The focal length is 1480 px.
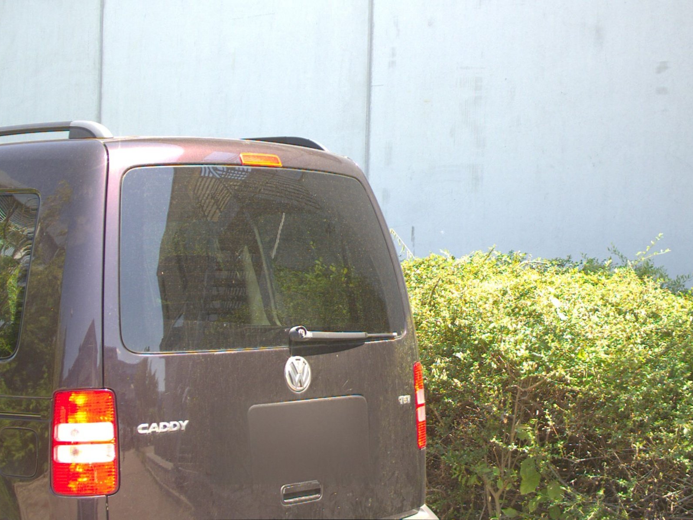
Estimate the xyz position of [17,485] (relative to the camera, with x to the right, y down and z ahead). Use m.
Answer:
(-0.97, 0.66, 4.36)

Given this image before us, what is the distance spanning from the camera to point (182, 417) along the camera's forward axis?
4318 millimetres

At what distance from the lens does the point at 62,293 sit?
4.33 metres

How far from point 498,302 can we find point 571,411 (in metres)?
0.61

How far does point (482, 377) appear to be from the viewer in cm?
603

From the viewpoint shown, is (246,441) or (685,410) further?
(685,410)

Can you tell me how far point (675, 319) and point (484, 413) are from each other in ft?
3.36

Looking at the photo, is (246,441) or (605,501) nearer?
(246,441)

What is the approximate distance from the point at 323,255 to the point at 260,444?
650mm

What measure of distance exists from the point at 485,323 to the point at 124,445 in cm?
219

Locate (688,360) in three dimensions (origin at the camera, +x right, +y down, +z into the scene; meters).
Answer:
(1.28, 0.38, 5.58)

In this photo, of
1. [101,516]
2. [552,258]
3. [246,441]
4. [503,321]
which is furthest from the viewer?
[552,258]

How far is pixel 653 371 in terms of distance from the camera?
222 inches

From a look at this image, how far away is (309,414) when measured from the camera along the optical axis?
15.5 ft

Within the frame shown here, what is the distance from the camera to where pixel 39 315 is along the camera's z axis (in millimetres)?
4341

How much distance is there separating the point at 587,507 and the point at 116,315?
2193mm

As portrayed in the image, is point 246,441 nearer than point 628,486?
Yes

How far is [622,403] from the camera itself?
18.3 feet

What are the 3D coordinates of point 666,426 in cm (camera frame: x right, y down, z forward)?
(120, 62, 559)

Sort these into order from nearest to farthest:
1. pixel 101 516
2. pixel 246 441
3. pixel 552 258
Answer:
pixel 101 516 → pixel 246 441 → pixel 552 258

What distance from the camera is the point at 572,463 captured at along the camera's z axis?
665 cm

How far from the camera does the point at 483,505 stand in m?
6.09

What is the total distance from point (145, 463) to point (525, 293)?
2842 millimetres
